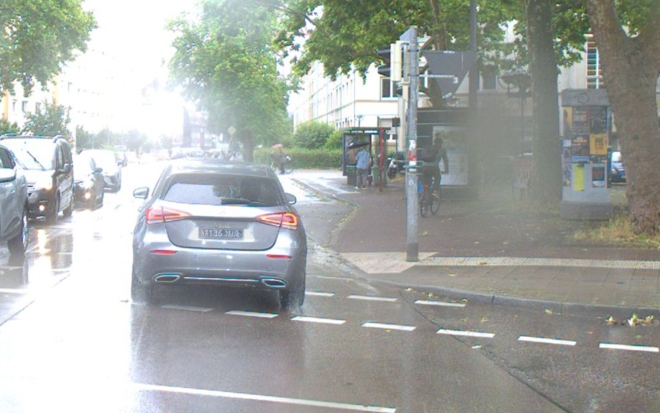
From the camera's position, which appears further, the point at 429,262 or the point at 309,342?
the point at 429,262

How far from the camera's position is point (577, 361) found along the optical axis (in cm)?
895

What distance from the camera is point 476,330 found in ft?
34.1

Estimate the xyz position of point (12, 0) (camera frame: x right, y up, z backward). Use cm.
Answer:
(-1629, 1004, -5329)

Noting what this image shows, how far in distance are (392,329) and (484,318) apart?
5.06 feet

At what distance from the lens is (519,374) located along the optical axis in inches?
316

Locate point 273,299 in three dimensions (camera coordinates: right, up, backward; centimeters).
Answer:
(-54, -84, -1017)

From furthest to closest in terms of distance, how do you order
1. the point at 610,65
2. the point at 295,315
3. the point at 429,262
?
the point at 610,65
the point at 429,262
the point at 295,315

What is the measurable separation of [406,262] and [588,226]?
782 centimetres

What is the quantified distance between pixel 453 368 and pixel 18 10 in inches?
1928

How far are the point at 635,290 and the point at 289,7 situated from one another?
1122 inches

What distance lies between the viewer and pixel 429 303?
12.3 metres

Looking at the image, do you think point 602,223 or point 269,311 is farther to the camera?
point 602,223

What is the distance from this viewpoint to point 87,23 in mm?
58320

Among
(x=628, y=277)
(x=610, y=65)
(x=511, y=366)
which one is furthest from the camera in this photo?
(x=610, y=65)

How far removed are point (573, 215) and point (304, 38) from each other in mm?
25447

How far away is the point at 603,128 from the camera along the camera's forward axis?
77.8ft

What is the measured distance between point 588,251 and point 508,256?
5.35ft

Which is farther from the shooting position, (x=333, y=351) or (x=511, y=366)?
(x=333, y=351)

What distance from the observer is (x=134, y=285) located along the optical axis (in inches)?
392

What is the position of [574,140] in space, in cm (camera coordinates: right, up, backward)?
(534, 141, -2418)

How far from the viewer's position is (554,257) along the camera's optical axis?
16.8 metres

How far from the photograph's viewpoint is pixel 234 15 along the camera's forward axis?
40222 mm
